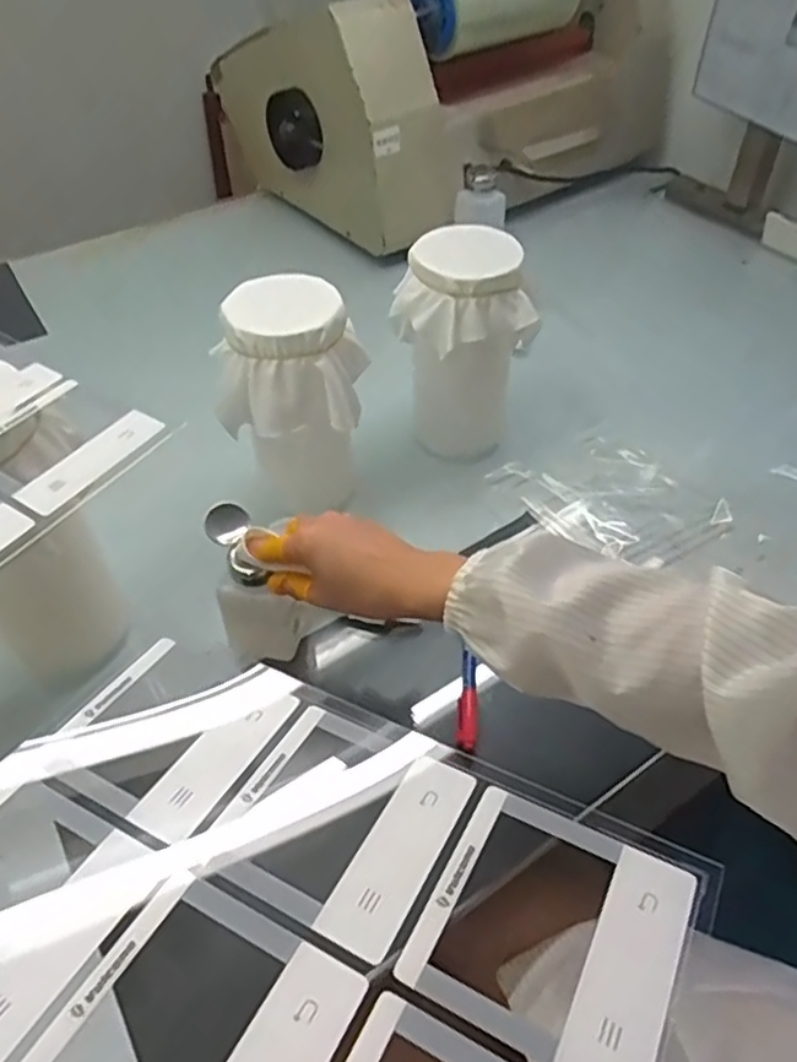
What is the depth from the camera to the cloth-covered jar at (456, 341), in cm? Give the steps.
Edge pixels: (439, 227), (490, 452)
True size parallel to the image plane ≈ 21.9 cm
Size in the image = √((490 - 439)² + (452 - 227)²) = 231 px
Focal length ≈ 750 px
Distance = focal length · true size / size in the image = 750 · 21.9 / 231 = 71.1 cm
